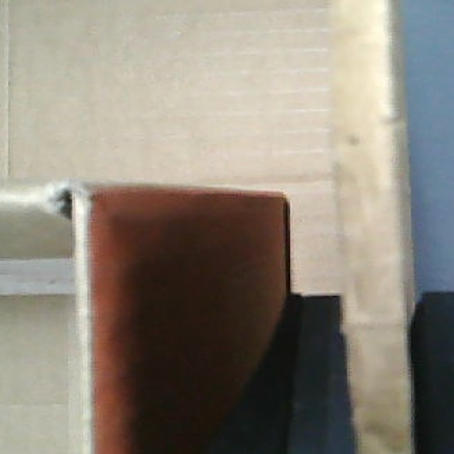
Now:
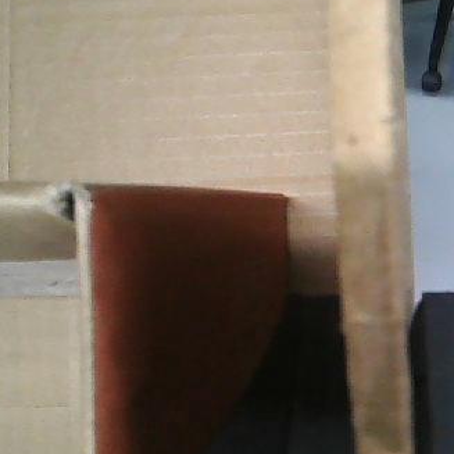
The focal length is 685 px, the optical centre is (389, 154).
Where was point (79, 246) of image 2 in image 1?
[77, 245]
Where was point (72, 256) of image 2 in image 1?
[70, 254]
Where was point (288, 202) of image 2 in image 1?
[287, 200]
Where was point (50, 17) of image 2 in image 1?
[49, 15]
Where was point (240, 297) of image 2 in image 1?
[237, 296]
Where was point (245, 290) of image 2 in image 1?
[242, 289]
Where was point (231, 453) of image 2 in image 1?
on the gripper
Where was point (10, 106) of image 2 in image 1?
[9, 104]
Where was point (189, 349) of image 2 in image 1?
[185, 348]
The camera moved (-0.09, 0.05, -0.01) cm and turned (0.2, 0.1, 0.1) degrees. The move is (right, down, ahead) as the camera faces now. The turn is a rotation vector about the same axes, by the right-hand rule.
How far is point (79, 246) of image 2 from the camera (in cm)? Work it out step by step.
Match in image 1: (77, 245)
Lens distortion: small
Without the rotation = (77, 245) rotated by (-0.2, -0.1, -0.1) degrees = (76, 248)
Disparity in x = 76 − 79 = -3 px, too small to triangulate
Depth by eye ≈ 10.5 cm
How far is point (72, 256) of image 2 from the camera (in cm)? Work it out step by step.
Match in image 1: (70, 254)
Lens distortion: small
Without the rotation = (70, 254) rotated by (-0.2, -0.1, -0.1) degrees = (69, 257)
Disparity in x = 69 − 72 = -3 px, too small to triangulate
Depth by eye ≈ 11.7 cm
